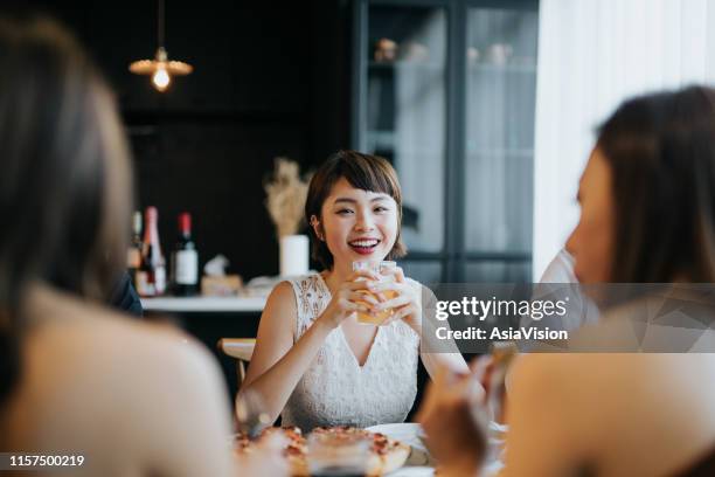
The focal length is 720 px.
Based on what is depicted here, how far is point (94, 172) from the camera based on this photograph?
60 centimetres

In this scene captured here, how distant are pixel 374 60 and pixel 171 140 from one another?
112cm

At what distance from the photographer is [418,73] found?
3.20 meters

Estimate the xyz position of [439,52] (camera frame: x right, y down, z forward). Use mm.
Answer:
(364, -825, 3189)

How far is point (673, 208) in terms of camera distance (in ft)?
2.53

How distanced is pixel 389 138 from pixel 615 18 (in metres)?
1.05

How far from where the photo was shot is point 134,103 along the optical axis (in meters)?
3.43

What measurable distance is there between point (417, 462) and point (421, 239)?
2123 mm

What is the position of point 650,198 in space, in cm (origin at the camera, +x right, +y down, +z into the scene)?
(31, -4, 77)

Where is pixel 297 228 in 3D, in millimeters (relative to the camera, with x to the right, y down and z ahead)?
(-268, -44, 3211)

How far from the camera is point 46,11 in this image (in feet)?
2.05

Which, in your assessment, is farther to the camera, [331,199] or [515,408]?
[331,199]

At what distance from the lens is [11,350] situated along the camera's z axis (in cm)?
55

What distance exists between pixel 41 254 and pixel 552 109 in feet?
9.04

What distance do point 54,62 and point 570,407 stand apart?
56cm

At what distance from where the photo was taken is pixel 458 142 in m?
3.16

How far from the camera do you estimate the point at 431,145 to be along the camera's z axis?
3180mm

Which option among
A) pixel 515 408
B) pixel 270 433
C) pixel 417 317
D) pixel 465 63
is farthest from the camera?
pixel 465 63

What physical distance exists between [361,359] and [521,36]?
215cm

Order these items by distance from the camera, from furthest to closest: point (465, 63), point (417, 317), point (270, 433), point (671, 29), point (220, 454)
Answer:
point (465, 63)
point (671, 29)
point (417, 317)
point (270, 433)
point (220, 454)

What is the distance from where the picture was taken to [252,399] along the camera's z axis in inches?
40.9

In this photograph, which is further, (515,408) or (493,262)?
(493,262)

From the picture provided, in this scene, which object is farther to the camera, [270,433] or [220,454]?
[270,433]
